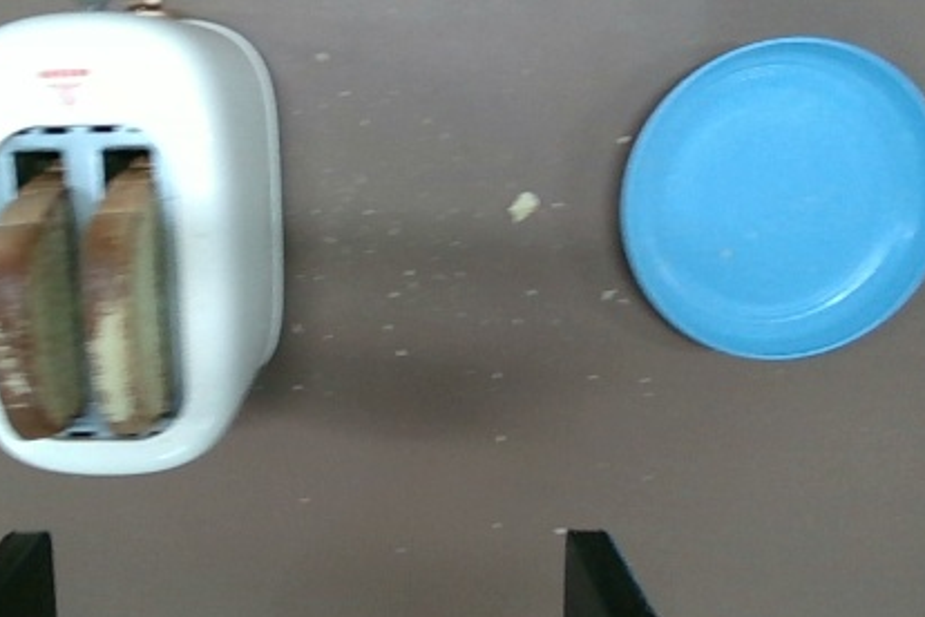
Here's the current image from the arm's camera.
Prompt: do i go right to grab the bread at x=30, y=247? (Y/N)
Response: N

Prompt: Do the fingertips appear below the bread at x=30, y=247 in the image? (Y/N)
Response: Y

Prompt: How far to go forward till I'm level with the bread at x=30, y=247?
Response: 0.189 metres

